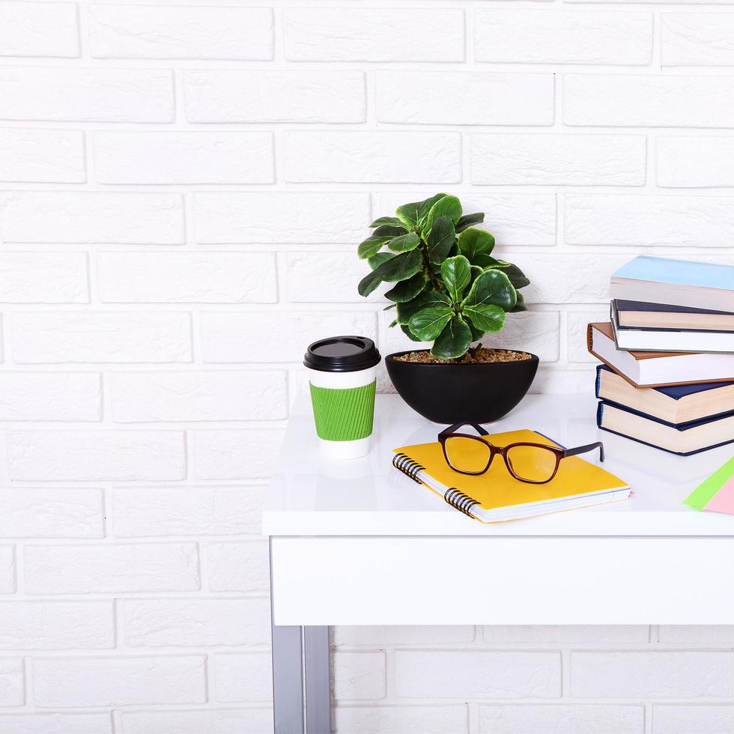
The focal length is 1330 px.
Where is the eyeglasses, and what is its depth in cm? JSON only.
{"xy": [511, 455], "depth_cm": 142.0}
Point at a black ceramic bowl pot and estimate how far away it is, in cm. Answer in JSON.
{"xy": [461, 387], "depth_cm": 151.0}
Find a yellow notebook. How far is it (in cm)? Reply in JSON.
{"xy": [507, 488], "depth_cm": 132.6}
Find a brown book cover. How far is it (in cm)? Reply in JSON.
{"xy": [661, 355], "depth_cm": 149.1}
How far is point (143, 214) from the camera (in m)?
1.67
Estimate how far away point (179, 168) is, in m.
1.66
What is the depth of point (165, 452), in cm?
172.9
